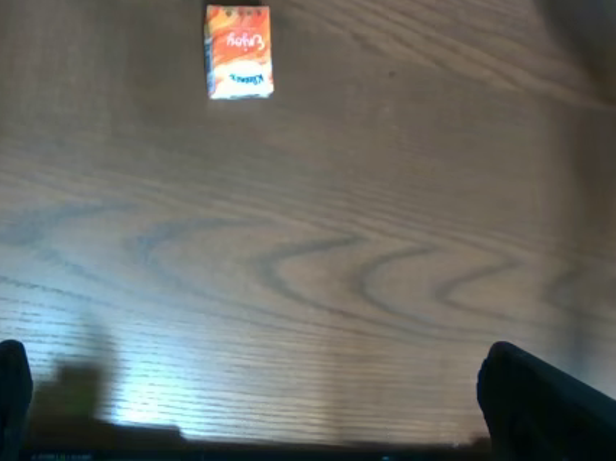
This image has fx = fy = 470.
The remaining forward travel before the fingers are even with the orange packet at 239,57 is 33.2 cm.
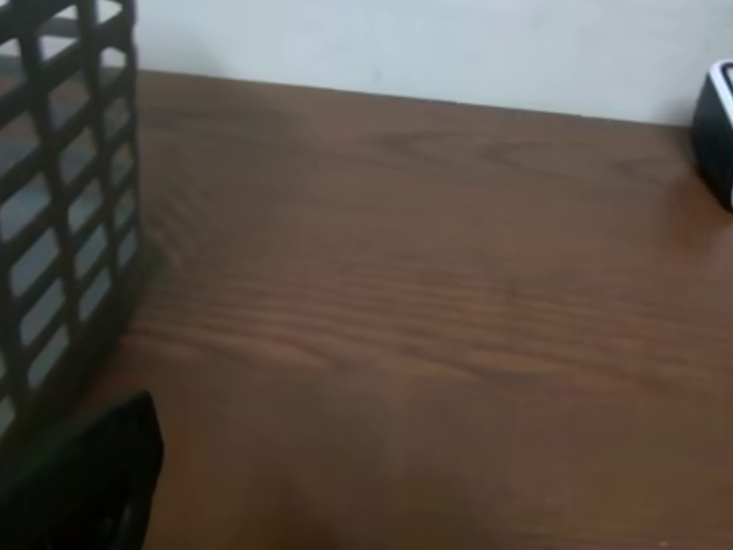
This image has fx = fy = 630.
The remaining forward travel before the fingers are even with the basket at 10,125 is 11.0 cm.
